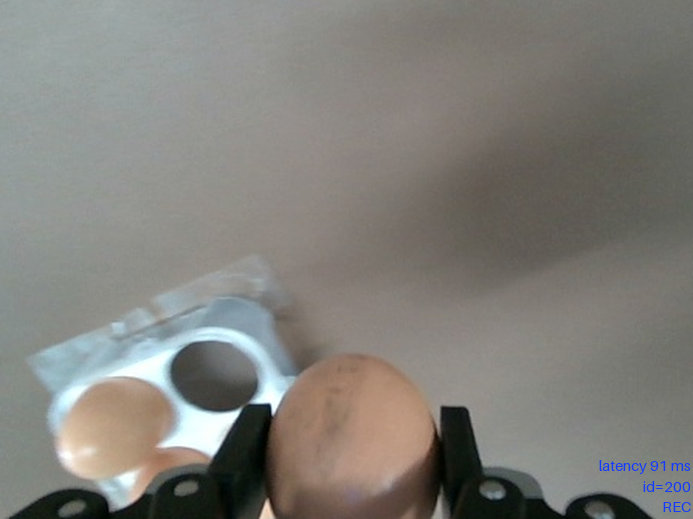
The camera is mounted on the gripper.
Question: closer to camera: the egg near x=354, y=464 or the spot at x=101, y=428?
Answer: the egg near x=354, y=464

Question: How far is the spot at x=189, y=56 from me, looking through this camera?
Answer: 24.5cm

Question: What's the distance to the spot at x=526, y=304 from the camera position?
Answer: 28.6cm

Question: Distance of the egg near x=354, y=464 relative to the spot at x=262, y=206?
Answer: 15.9cm

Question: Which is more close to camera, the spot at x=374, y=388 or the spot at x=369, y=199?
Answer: the spot at x=374, y=388

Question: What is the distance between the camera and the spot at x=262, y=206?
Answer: 27.2cm

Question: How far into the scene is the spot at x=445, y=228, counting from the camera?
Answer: 27.2cm

